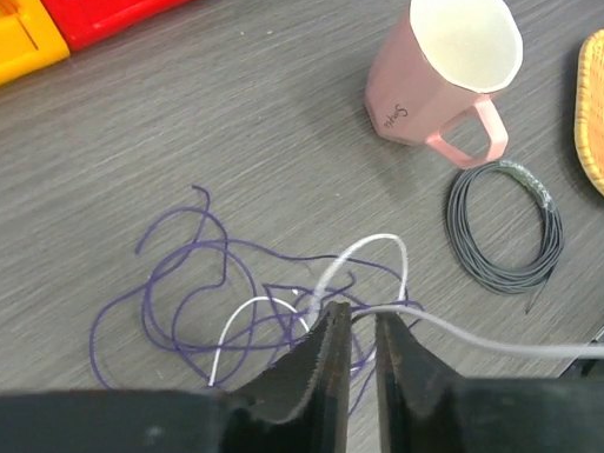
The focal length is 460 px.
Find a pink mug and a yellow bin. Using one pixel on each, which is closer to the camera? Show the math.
Pink mug: at (450, 52), depth ≈ 33.2 cm
Yellow bin: at (30, 42), depth ≈ 26.6 cm
Depths: 26.6 < 33.2
Closer to the camera: yellow bin
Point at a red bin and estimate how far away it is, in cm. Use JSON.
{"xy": [92, 7], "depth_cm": 27.8}
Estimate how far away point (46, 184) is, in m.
0.287
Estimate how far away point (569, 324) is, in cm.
41.3
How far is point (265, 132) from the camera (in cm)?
34.5
